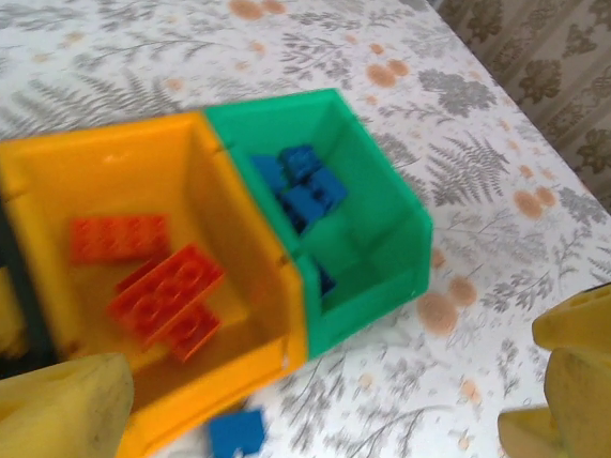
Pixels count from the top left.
Please indicate whether the gripper jaws are to the right or left of the containers @ (375, 189) in the image. -> left
Gripper fingertips to the stray blue brick @ (238, 433), straight line: at most 0.3 meters? (Y/N) -> Y
For reaching the containers @ (375, 189), does the stray blue brick @ (238, 433) go up or down in the picture? -> up
Picture the gripper moving 0.12 meters forward the way it points: would its fingertips end up past the containers @ (375, 189)? (Y/N) -> N
